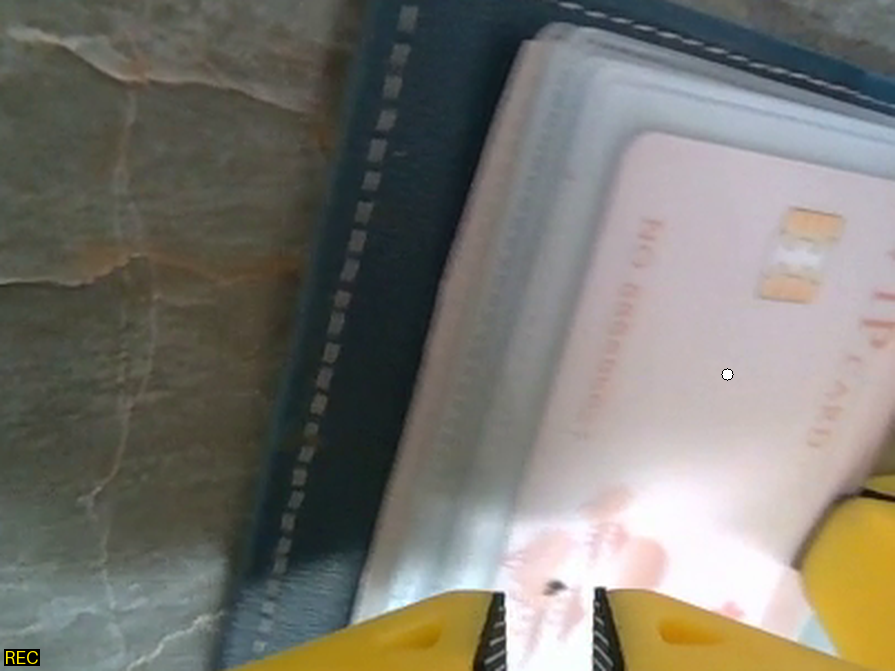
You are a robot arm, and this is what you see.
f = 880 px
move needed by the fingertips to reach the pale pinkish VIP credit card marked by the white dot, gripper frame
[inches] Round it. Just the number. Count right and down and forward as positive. 1, -1, 1
